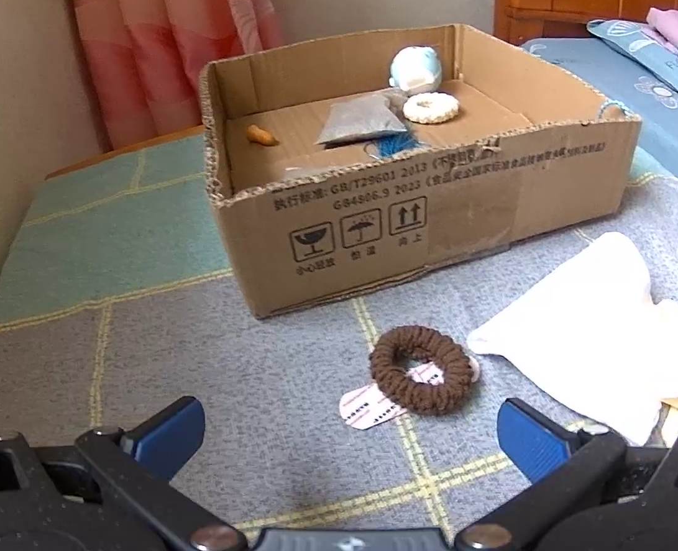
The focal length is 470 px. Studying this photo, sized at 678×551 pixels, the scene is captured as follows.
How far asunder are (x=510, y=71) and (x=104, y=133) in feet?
2.135

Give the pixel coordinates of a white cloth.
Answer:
(598, 303)

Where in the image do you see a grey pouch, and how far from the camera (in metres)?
(360, 123), 0.332 metres

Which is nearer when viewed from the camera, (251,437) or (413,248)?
(251,437)

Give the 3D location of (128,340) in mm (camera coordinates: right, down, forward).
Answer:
(-120, 36, 245)

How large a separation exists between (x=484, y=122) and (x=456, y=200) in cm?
17.1

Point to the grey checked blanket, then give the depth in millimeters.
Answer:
(207, 372), 224 millimeters

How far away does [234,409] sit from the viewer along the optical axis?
20.9 cm

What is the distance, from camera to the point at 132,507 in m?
0.066

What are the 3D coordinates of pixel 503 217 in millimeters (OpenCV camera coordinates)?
(92, -33, 249)

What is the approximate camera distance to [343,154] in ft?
1.072

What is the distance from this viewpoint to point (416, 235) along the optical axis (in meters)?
0.238

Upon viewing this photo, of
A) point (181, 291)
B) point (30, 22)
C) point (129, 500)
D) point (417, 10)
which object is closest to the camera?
point (129, 500)

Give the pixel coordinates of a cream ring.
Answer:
(429, 107)

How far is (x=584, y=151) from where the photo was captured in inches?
9.17

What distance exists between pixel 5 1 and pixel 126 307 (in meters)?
0.421

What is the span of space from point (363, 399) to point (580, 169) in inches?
7.14

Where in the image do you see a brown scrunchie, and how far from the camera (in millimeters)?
(422, 369), 214 millimeters

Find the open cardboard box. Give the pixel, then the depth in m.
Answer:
[418,204], 0.225 m

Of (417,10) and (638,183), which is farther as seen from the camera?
(417,10)

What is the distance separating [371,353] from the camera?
0.695 ft

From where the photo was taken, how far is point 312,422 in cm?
20.1

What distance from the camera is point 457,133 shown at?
1.140 feet
